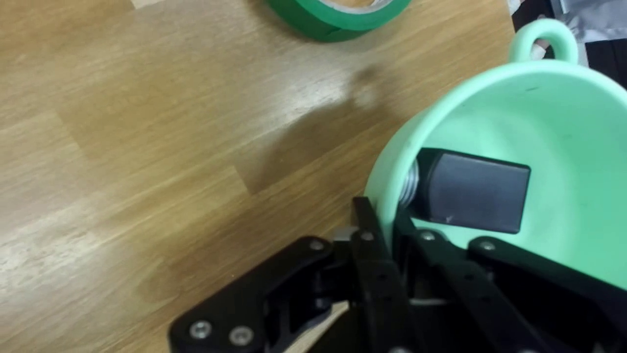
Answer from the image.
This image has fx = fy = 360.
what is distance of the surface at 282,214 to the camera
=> 0.205 metres
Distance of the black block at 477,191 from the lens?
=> 0.167 metres
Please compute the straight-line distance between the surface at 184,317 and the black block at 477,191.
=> 0.136 metres
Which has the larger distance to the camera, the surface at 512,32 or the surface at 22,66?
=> The surface at 512,32
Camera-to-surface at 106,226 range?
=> 0.171 metres
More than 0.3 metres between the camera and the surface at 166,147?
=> No
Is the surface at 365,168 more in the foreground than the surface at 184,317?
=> No
